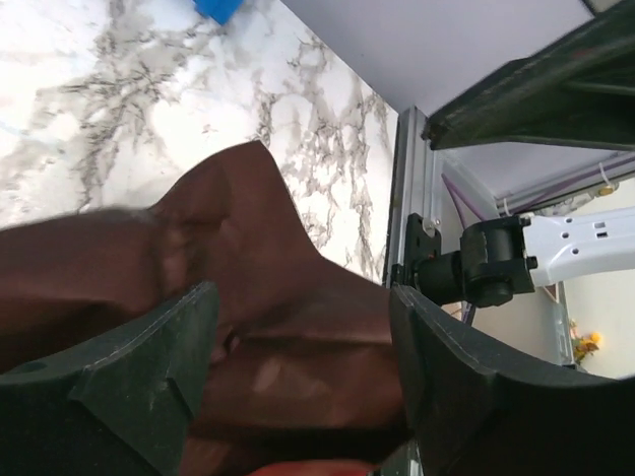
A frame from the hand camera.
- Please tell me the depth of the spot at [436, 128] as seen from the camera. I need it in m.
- The spot at [436, 128] sits about 0.116 m away.
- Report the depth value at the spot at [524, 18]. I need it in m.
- Estimated at 0.512 m.
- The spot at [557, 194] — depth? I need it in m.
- Roughly 0.710 m.
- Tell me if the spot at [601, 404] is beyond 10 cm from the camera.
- No
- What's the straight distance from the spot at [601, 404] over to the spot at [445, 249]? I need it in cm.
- Best guess: 57.8 cm.
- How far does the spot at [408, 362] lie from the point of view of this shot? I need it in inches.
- Estimated at 5.0 in.
